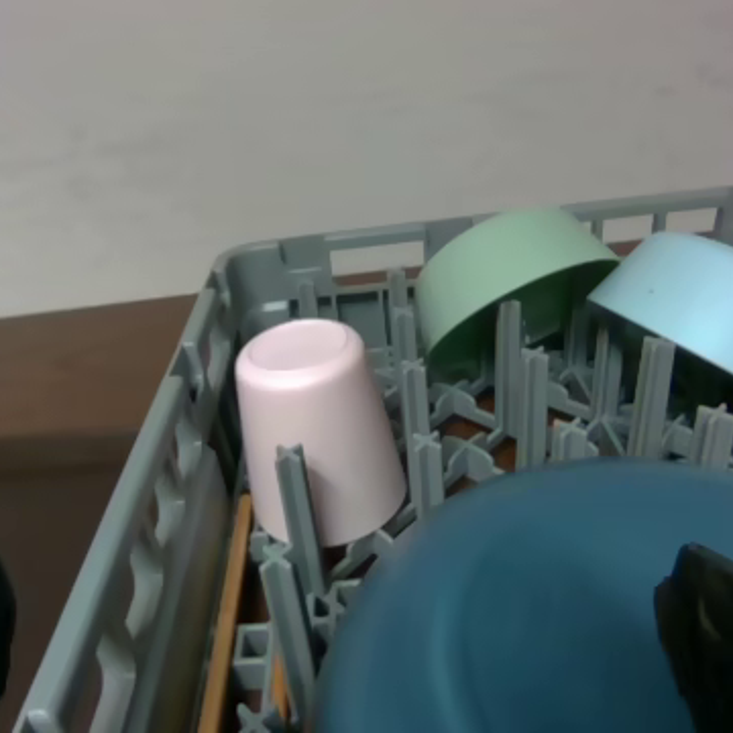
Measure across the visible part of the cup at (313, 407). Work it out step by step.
Physical span ~ 10.2 cm
Endpoints: (297, 320), (338, 544)
Span in pixels = sqrt((338 - 297)**2 + (544 - 320)**2) = 228 px
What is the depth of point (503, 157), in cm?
56.6
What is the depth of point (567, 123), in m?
0.553
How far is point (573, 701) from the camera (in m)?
0.142
